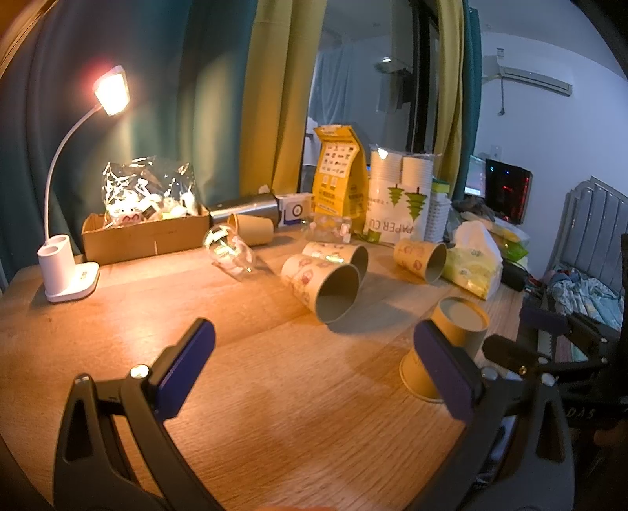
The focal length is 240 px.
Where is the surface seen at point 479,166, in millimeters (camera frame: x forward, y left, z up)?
(1600, -1445, 782)

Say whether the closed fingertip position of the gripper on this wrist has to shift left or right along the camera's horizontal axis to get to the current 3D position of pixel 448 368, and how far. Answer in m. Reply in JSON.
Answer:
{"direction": "right", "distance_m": 0.053}

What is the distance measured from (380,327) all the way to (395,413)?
0.409 feet

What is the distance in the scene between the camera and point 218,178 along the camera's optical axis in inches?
18.96

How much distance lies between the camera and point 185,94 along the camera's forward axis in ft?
1.303

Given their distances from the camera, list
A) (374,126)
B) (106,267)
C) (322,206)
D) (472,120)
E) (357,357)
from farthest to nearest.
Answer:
(374,126)
(472,120)
(322,206)
(106,267)
(357,357)

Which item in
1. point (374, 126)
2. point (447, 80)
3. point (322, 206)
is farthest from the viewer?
point (374, 126)

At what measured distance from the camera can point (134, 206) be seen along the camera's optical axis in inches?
13.62

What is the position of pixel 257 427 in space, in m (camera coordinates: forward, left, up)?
(0.149, 0.041, -0.131)

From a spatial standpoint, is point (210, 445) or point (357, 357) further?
point (357, 357)

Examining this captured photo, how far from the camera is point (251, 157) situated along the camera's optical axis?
1.662 ft

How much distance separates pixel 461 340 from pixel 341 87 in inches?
70.63

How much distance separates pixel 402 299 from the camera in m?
0.343

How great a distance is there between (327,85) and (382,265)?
172.2cm

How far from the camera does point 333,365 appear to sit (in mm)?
220

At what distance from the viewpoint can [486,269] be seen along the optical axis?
0.344m

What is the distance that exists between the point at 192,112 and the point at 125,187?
0.219 m

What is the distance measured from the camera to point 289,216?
2.035 feet

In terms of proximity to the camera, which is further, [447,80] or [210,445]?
[447,80]

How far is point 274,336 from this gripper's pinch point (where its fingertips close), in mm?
138

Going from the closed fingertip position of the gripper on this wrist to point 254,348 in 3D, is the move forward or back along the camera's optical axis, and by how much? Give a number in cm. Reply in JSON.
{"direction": "forward", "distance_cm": 10.2}

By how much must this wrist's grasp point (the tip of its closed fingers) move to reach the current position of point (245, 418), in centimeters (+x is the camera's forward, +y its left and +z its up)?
(2.5, 5.2, -9.2)

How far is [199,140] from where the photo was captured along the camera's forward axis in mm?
429

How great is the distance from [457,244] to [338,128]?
1.158ft

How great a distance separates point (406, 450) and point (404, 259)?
1.082 feet

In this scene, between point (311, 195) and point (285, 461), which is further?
point (311, 195)

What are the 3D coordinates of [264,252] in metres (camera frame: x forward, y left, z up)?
(0.460, 0.090, 0.009)
